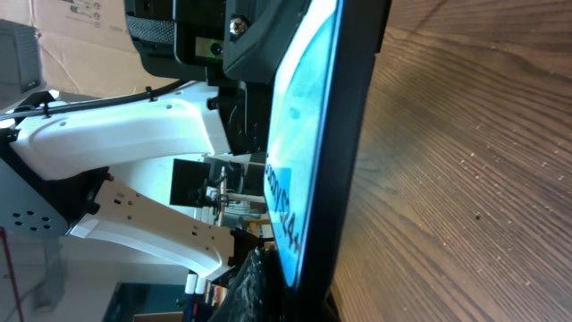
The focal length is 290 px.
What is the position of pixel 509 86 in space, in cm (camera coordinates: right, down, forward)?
(16.9, -5.5, 21.4)

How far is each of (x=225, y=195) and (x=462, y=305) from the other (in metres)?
2.848

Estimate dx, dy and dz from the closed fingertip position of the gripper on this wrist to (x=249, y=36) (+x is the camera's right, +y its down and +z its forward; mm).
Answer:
(-11, -77, 4)

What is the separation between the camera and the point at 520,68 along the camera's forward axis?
0.208m

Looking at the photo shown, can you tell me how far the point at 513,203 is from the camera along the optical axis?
199mm

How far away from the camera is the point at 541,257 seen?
0.178m

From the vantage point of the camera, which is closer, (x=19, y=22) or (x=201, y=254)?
(x=201, y=254)

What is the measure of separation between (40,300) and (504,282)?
591.4cm

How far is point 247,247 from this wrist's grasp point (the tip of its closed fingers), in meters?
0.365

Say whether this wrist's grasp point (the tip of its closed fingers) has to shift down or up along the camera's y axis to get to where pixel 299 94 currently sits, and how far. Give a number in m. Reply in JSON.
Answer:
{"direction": "up", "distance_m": 0.050}

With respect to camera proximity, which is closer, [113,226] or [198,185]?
[113,226]

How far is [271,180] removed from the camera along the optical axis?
0.105 meters

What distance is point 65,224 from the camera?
0.291 metres

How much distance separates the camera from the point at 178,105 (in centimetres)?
24.3

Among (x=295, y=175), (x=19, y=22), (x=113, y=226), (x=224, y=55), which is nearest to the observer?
(x=295, y=175)

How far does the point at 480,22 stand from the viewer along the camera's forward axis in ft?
0.810

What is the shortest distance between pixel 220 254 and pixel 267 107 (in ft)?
0.836

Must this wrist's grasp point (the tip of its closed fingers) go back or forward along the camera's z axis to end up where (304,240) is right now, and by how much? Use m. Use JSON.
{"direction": "back", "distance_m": 0.040}

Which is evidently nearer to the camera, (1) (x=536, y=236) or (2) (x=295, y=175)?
(2) (x=295, y=175)

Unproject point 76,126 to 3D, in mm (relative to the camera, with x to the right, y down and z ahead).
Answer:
(-176, -28, 244)

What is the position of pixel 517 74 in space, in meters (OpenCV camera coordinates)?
(0.171, -0.062, 0.210)

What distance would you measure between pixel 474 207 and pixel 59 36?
3.277 feet

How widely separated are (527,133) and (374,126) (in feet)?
0.634

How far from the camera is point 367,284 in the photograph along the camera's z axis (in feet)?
1.134

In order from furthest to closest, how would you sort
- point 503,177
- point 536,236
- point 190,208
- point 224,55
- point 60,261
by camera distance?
point 60,261
point 190,208
point 503,177
point 536,236
point 224,55

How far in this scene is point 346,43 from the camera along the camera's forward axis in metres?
0.045

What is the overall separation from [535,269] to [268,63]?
208 millimetres
